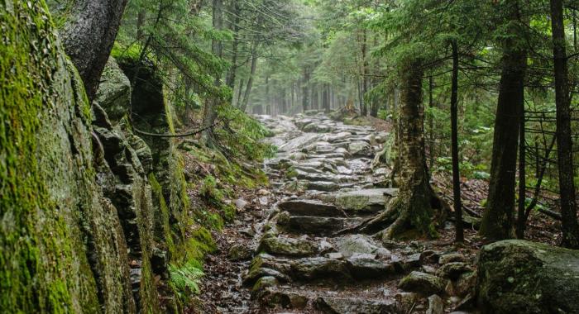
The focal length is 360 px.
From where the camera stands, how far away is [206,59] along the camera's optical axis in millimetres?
8266

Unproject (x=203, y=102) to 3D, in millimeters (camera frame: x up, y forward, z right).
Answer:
(2722, 18250, -4342)

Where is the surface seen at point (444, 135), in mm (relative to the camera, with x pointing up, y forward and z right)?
(800, 13266, 5663)

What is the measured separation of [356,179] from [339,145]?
21.4 feet

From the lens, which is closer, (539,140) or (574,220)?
(574,220)

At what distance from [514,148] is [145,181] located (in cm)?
721

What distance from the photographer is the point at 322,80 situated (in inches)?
1330

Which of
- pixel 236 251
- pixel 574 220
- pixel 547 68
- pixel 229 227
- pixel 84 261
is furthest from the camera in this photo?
pixel 229 227

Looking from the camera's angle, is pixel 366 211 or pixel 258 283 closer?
pixel 258 283

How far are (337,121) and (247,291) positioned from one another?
1105 inches

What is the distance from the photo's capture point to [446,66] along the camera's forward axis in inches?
356

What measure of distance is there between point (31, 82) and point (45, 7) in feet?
2.76

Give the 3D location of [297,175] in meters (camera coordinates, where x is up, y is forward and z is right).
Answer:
(-0.82, 15.96, 0.35)

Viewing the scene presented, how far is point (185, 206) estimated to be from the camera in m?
8.41

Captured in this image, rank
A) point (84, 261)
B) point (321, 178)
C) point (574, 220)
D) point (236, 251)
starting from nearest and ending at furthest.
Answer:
point (84, 261) < point (574, 220) < point (236, 251) < point (321, 178)

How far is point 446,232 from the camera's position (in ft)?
29.7

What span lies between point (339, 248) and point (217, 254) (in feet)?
9.63

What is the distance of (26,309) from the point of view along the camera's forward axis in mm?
1650

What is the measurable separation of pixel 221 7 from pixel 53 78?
1465 centimetres

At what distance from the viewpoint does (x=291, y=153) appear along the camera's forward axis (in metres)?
21.1

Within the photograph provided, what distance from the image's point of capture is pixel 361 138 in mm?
22781

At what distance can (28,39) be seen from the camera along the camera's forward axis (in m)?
2.19

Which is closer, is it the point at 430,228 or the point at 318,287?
the point at 318,287
